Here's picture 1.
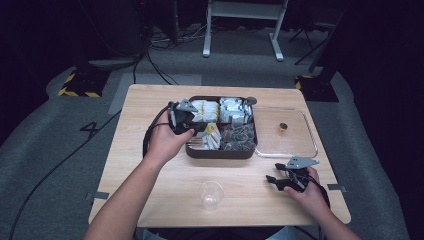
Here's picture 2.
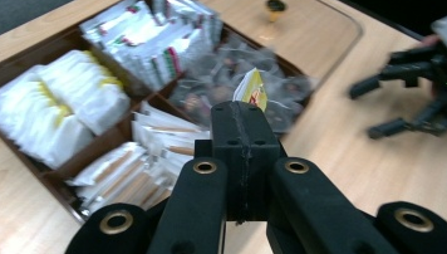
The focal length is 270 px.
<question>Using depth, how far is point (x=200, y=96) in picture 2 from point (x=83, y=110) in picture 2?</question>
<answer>0.119 meters</answer>
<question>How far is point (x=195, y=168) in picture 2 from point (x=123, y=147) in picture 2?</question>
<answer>0.188 meters</answer>
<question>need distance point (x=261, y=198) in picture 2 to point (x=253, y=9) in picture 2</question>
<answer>0.423 meters</answer>
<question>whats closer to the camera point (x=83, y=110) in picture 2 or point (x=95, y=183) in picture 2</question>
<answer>Point (x=95, y=183) in picture 2</answer>
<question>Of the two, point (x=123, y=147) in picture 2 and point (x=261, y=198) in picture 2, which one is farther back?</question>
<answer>Point (x=123, y=147) in picture 2</answer>
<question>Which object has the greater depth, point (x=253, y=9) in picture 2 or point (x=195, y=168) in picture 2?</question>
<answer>Point (x=253, y=9) in picture 2</answer>
